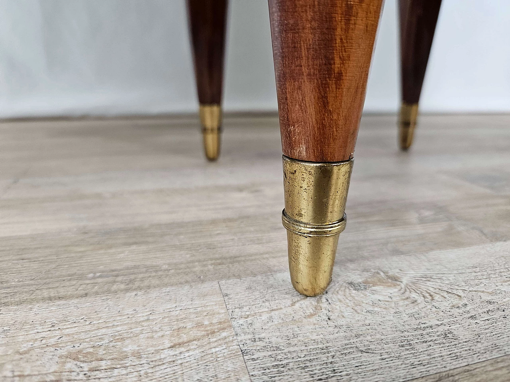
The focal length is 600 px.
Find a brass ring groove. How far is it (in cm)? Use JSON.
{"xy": [313, 227], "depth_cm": 24.2}
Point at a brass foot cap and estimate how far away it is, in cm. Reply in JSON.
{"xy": [314, 220], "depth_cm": 24.1}
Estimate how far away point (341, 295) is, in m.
0.260
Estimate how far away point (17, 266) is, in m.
0.284
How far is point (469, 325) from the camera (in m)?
0.240
